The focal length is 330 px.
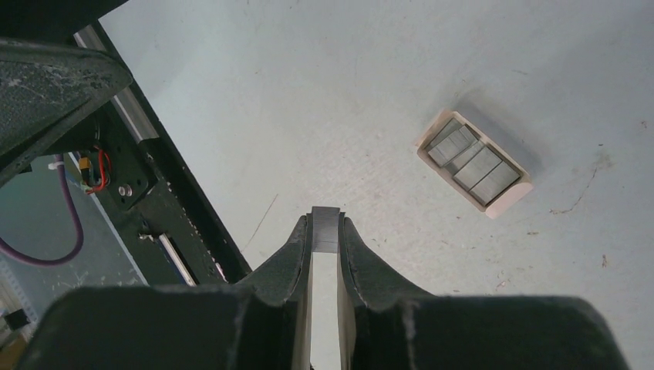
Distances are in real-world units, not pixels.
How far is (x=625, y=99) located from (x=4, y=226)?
0.764 m

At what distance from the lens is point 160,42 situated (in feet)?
0.949

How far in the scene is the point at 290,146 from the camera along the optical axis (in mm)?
256

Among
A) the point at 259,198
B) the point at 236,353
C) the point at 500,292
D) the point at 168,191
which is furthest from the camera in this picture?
the point at 168,191

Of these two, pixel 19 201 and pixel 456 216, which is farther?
pixel 19 201

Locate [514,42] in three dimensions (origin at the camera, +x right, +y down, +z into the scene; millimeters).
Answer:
(99, -77, 177)

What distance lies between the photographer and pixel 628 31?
0.157 metres

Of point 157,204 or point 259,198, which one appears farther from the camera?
point 157,204

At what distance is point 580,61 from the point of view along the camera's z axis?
0.167 metres

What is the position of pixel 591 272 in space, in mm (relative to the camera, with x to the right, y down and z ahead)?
(149, 50, 187)

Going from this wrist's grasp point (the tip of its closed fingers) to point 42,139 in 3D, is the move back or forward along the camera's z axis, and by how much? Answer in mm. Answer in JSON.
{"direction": "back", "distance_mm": 31}

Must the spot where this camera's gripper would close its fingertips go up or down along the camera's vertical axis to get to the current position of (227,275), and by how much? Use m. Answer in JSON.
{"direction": "down", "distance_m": 0.072}

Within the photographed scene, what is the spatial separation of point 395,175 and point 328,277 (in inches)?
4.14

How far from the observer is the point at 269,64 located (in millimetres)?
246

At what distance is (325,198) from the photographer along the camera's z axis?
0.254 m

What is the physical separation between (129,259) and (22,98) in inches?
13.11

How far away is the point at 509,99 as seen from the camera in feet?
0.605

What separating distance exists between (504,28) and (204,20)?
217mm

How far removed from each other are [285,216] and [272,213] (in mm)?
13

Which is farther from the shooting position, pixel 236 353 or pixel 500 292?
pixel 500 292

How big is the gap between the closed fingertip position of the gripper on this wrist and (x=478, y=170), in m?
0.102

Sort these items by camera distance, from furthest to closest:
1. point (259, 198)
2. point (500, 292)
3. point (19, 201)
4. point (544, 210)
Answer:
point (19, 201) > point (259, 198) > point (500, 292) > point (544, 210)

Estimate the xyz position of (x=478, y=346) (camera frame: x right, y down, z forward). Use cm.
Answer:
(1.4, 1.5, 3.1)

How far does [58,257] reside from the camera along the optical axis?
469mm

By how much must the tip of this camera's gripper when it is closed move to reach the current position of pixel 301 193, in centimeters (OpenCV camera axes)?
(-2.0, -1.1, 11.2)

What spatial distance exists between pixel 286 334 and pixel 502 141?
0.183 meters

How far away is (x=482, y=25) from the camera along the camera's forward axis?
18.2cm
